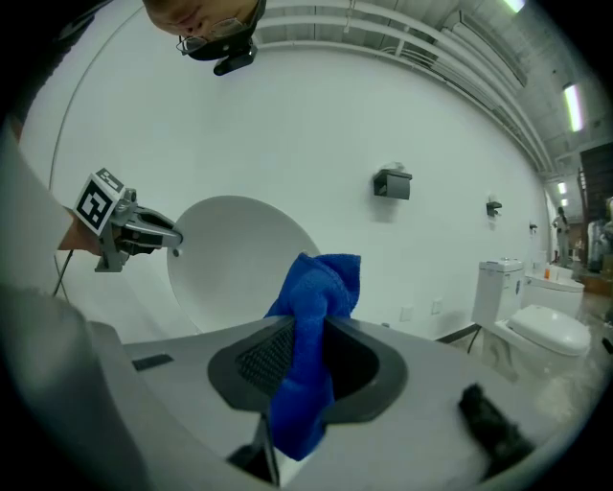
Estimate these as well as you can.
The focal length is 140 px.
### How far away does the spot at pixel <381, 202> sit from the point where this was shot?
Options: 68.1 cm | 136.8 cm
68.1 cm

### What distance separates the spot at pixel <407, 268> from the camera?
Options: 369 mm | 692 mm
692 mm

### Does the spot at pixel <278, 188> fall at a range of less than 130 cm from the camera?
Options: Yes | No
Yes

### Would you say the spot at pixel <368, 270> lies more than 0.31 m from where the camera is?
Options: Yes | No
Yes

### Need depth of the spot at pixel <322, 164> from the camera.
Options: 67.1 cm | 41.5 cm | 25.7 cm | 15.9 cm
67.1 cm

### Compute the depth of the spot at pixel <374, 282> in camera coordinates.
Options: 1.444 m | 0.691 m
0.691 m

